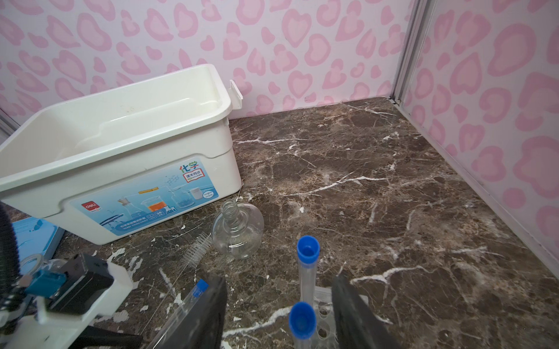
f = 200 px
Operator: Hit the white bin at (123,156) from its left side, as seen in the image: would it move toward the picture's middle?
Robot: yes
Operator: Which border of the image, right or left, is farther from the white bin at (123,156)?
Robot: right
